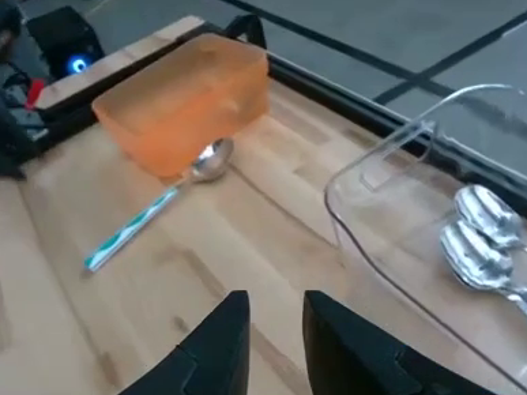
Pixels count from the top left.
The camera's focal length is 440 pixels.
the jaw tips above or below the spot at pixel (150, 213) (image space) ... below
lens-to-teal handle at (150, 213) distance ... 462 millimeters
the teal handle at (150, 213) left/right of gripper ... left
